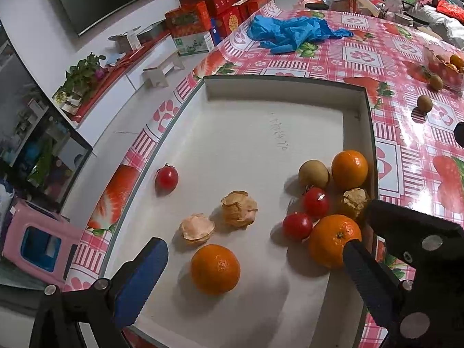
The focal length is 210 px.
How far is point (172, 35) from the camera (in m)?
1.473
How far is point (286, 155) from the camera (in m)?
0.209
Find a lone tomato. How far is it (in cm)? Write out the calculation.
Pixel: (166, 178)
Edges: (164, 191), (170, 165)
Apparent span = sqrt((170 - 164)^2 + (191 - 165)^2) = 27 px
Actual span: about 2.7 cm
Depth = focal length * actual span / apparent span = 210 * 2.7 / 27 = 21.0 cm
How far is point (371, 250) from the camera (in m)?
0.126
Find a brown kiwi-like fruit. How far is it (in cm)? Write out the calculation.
Pixel: (314, 174)
Edges: (298, 171), (330, 176)
Apparent span = sqrt((330 - 298)^2 + (176 - 171)^2) = 32 px
Actual span: about 2.8 cm
Depth = focal length * actual span / apparent span = 210 * 2.8 / 32 = 18.4 cm
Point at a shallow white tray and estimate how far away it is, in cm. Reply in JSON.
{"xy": [252, 81], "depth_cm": 24.5}
